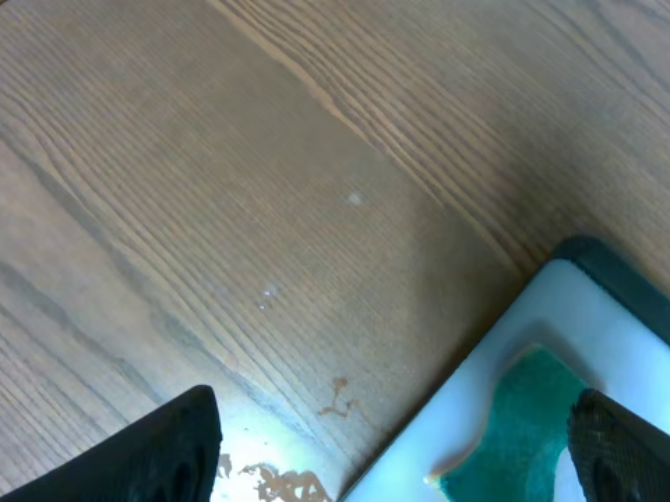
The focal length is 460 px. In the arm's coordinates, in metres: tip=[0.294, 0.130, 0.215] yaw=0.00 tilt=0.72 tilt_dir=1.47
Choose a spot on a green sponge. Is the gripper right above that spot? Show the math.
Green sponge: at (505, 473)
Going straight down, the gripper lands at: (362, 385)
Gap right in the image ≈ 0.087 m
Gap up in the image ≈ -0.051 m
Image right, in the arm's axes = (cos(yaw), sin(yaw)) = (cos(0.00), sin(0.00)) = (1.000, 0.000)
Image up, in the arm's axes = (-sin(yaw), cos(yaw)) = (0.000, 1.000)
Move = gap right * image right + gap up * image up = 0.087 * (1.000, 0.000) + (-0.051) * (0.000, 1.000) = (0.087, -0.051) m
Goal = tip + move = (0.294, 0.130) + (0.087, -0.051) = (0.381, 0.079) m
Distance to move = sqrt(0.087^2 + (-0.051)^2) = 0.101 m
Lined up (within 0.02 m)? 0.101 >= 0.02, so no
